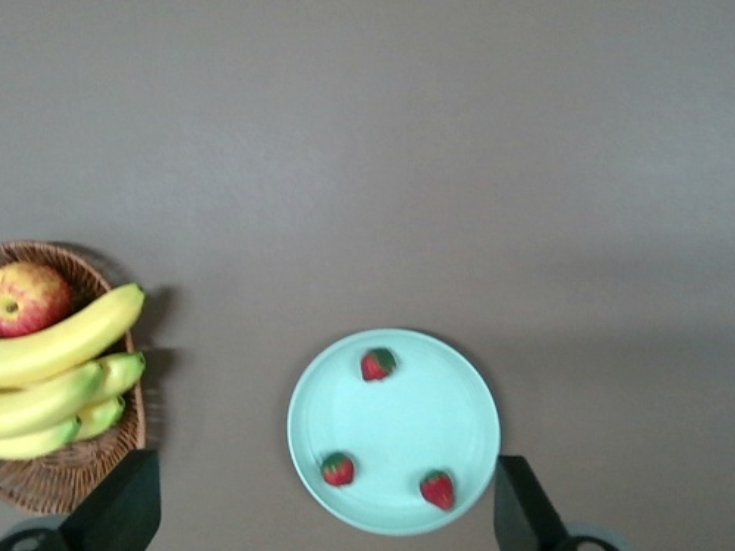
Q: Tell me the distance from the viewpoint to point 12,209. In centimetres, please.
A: roughly 57.5 cm
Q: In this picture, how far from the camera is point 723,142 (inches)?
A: roughly 19.8 in
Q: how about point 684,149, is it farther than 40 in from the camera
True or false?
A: false
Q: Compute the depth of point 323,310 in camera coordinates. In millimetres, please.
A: roughly 555 mm
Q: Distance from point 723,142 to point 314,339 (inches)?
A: roughly 16.3 in
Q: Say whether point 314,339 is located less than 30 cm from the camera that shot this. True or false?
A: false
